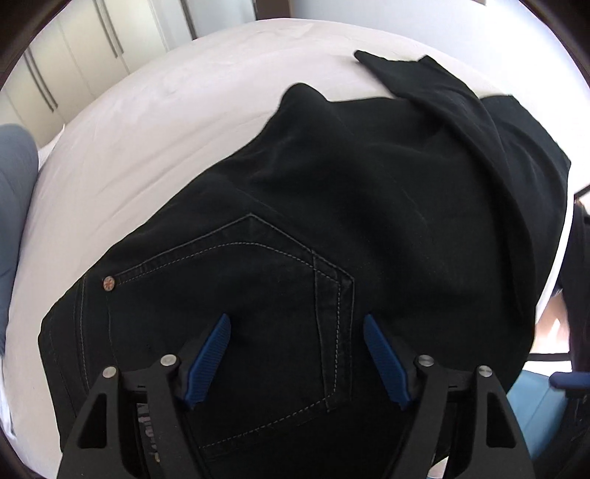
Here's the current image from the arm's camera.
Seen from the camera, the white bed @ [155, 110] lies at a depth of 32 centimeters.
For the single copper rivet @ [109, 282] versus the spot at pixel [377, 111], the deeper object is the spot at pixel [377, 111].
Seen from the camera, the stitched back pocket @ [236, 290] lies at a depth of 13 centimeters.
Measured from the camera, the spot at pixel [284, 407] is 10 centimeters away.
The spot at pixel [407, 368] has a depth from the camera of 7 centimeters.
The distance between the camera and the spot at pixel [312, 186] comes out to 15 centimeters.
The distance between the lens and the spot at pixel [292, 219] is 14 centimeters.
